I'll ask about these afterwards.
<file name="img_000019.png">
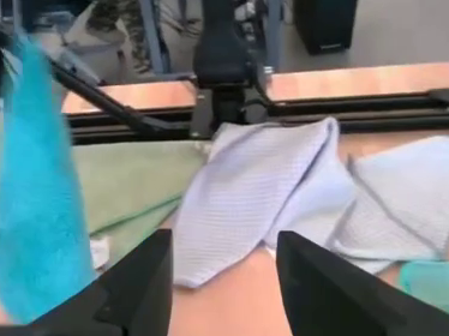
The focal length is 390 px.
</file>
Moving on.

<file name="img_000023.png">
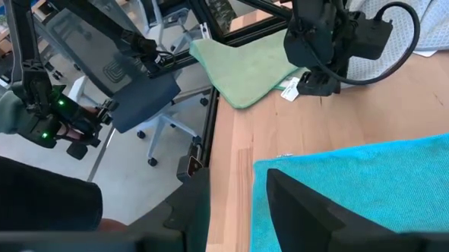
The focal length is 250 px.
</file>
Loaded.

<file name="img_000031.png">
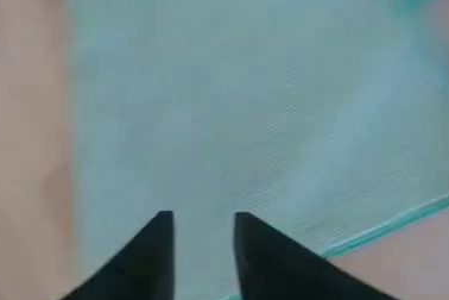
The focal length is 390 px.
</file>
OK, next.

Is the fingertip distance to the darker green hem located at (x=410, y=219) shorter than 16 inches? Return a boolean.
True
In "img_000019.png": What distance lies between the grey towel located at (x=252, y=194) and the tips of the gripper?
Roughly 16.2 inches
